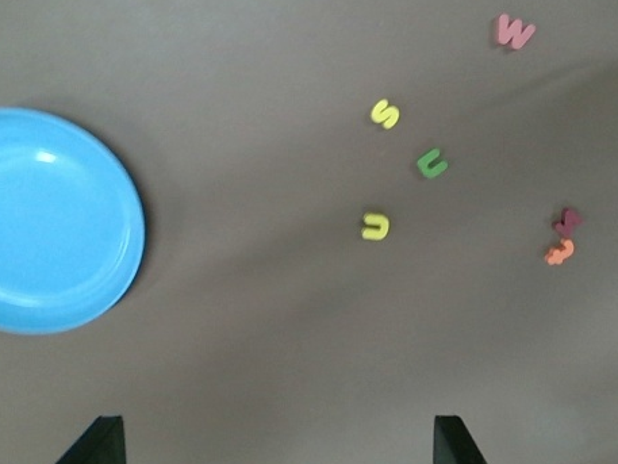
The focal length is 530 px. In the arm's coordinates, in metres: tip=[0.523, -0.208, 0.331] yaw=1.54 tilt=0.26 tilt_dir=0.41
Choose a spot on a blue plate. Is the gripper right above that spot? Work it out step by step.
Blue plate: at (19, 217)
Going straight down, the gripper lands at: (260, 181)
Error right in the image ≈ -0.212 m
Error up in the image ≈ -0.021 m
Image right, in the arm's axes = (cos(yaw), sin(yaw)) = (cos(1.54), sin(1.54)) = (0.031, 1.000)
Image up, in the arm's axes = (-sin(yaw), cos(yaw)) = (-1.000, 0.031)
Move = error right * image right + error up * image up = -0.212 * (0.031, 1.000) + (-0.021) * (-1.000, 0.031) = (0.014, -0.213) m
Goal = tip + move = (0.523, -0.208) + (0.014, -0.213) = (0.537, -0.421) m
Distance to move = sqrt(0.014^2 + (-0.213)^2) = 0.213 m
Lined up (within 0.02 m)? 0.213 >= 0.02, so no
